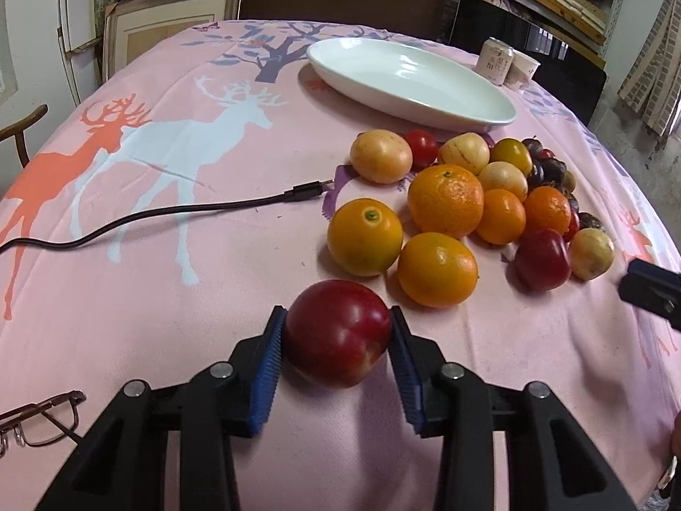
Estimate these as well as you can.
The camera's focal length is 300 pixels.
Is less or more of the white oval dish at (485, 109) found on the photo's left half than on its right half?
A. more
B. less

B

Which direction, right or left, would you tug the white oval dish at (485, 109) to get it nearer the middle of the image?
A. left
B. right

A

